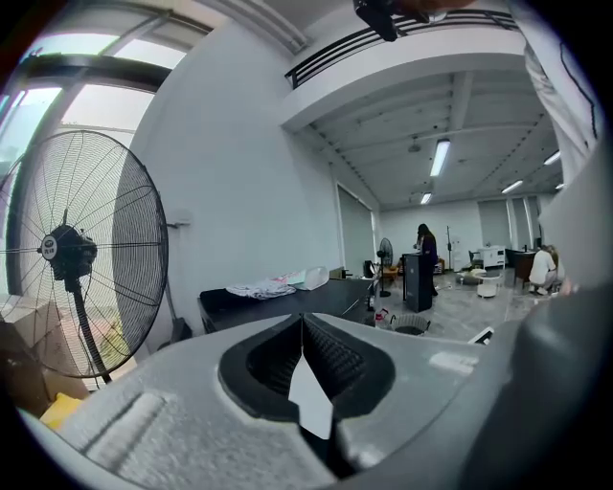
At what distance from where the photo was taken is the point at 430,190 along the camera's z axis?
3.378 m

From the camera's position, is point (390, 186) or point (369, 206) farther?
point (369, 206)

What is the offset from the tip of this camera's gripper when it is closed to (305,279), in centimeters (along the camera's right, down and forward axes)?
(0.0, 9.7, 45.9)

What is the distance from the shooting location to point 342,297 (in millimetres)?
469

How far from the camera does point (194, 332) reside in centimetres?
62.3

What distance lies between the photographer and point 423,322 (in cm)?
110.6

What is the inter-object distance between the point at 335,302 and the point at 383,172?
343.8 cm

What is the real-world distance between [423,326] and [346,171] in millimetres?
2779

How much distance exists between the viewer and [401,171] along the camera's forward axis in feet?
8.907

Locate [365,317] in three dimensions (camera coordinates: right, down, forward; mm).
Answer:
(223, 268, 461)

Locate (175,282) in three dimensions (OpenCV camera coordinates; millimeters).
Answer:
(-665, 211, 598)

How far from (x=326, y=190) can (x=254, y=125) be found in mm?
1256

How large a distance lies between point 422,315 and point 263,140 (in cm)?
333.4

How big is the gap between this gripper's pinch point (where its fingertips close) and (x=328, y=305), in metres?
0.337

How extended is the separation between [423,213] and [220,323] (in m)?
5.769

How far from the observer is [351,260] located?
112.86 inches

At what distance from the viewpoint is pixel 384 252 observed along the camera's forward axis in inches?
125.50

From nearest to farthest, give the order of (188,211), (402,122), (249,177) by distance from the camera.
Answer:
(188,211)
(249,177)
(402,122)

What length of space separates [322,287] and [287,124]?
5.518 ft

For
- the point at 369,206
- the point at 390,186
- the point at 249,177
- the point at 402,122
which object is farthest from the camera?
the point at 369,206

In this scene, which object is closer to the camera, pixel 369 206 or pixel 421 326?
pixel 421 326

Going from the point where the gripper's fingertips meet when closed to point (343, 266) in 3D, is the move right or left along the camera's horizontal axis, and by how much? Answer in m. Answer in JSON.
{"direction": "right", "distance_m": 0.598}

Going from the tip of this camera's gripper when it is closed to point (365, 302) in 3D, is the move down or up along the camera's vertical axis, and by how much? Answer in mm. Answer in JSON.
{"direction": "down", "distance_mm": 163}

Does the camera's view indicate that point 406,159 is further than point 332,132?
Yes

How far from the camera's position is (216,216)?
81.9 centimetres

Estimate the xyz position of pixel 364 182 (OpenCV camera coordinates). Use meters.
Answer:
(1.554, -1.531, 3.346)

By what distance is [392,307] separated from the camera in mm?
2463
